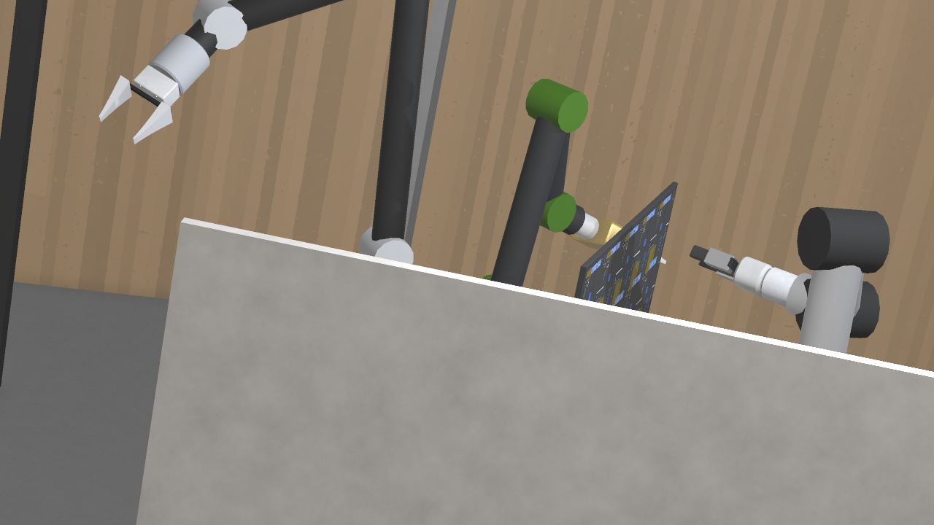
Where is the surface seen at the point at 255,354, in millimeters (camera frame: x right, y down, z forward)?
(-252, 110, 2393)

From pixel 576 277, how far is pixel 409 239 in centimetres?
129.7

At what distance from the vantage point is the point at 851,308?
2837mm

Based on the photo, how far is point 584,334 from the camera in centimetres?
234.6

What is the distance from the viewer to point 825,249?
9.159 feet

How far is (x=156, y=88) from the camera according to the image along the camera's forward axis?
3266 mm

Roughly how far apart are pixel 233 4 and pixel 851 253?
114.3cm

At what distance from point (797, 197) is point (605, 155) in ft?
2.142

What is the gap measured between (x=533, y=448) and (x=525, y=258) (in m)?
0.955

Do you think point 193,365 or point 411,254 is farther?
point 411,254

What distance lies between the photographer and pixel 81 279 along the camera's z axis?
6074 millimetres

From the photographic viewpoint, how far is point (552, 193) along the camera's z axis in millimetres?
3379

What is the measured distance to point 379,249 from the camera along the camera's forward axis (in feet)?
11.328

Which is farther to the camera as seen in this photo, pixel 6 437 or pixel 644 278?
pixel 6 437

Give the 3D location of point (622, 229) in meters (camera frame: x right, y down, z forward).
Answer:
(0.217, -0.046, 2.804)

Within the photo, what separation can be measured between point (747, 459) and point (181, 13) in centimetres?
378.9

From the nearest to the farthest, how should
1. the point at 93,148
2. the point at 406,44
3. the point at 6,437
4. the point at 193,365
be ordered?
the point at 193,365
the point at 406,44
the point at 6,437
the point at 93,148

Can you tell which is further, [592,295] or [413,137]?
[413,137]

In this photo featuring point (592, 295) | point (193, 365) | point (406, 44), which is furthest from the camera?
point (406, 44)

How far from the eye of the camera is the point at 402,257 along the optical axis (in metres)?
3.474

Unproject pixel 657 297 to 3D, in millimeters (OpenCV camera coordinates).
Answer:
(608, 113, 6419)

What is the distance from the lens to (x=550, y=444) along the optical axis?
7.846ft

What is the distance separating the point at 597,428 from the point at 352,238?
3.840 metres
